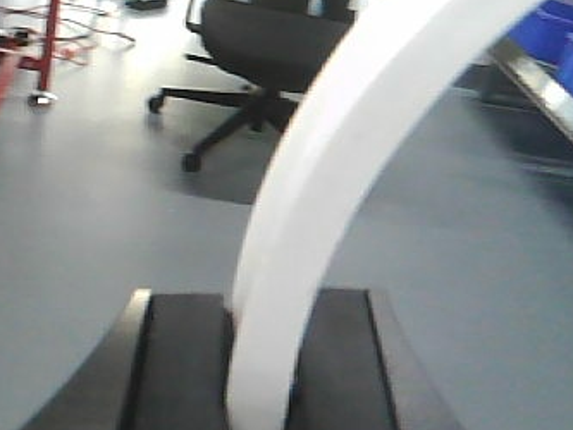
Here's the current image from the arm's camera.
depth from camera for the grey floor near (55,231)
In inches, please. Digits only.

78.1

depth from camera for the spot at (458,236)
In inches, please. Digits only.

93.6

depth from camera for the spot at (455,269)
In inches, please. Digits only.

88.1

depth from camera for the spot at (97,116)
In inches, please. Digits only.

98.4

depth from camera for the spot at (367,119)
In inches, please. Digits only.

3.3

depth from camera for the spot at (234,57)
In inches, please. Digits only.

84.3

